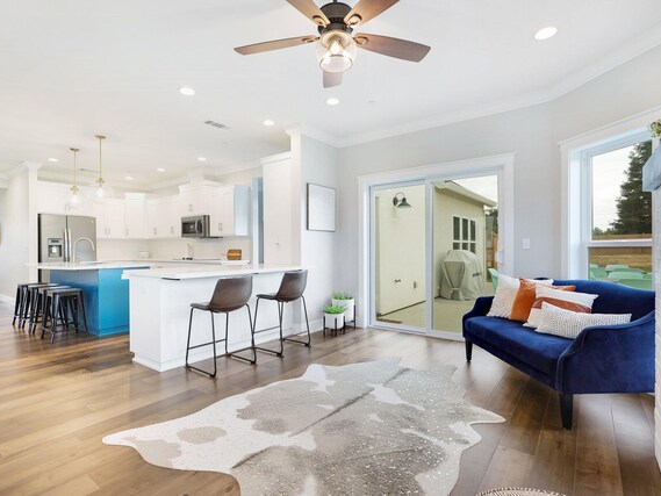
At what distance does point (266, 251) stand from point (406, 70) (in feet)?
10.0

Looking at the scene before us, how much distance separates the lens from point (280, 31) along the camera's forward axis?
272cm

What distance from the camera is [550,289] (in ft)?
9.94

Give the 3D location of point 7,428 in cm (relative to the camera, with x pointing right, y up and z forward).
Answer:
(-205, -114, 226)

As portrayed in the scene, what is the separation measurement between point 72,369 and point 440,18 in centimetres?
430

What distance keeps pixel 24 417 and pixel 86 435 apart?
0.61 meters

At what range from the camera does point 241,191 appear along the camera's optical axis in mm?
6371

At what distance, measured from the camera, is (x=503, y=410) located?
252cm

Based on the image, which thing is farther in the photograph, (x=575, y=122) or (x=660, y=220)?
(x=575, y=122)

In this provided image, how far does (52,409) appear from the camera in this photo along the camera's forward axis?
2.52m

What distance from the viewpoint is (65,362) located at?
354 centimetres

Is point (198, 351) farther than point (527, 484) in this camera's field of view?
Yes

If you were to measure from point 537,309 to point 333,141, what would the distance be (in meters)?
3.47

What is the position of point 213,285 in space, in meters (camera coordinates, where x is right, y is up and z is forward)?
(-1.27, -0.40, 3.86)

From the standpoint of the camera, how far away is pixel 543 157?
382 centimetres

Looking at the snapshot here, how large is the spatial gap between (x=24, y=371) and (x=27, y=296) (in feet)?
8.11

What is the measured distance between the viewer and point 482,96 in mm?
3926

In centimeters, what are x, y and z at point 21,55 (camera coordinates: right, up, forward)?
(-252, 157, 290)

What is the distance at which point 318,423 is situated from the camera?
231 centimetres

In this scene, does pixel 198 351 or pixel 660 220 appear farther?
pixel 198 351

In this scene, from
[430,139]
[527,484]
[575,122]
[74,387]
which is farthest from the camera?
[430,139]

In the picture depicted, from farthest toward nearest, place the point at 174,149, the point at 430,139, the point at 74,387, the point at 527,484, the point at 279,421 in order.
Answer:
the point at 174,149, the point at 430,139, the point at 74,387, the point at 279,421, the point at 527,484

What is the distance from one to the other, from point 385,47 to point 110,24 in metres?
1.96
